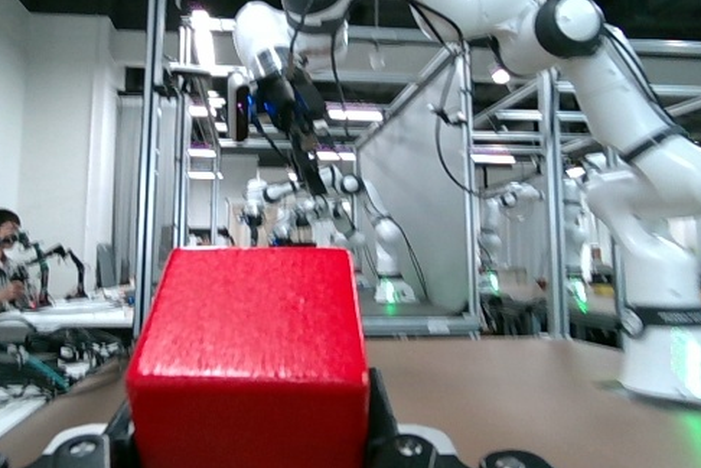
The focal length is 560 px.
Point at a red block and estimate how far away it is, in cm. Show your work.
Position in the image: (247, 377)
Edges: (127, 386), (368, 386)
Size in pixels = 368 − 127 = 241 px
Real size ≈ 4.9 cm
Distance from the camera = focal length × real size ÷ size in pixels = 560 × 4.9 ÷ 241 = 11.4 cm
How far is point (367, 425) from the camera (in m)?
0.121
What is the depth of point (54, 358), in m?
1.118
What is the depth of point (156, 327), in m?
0.125
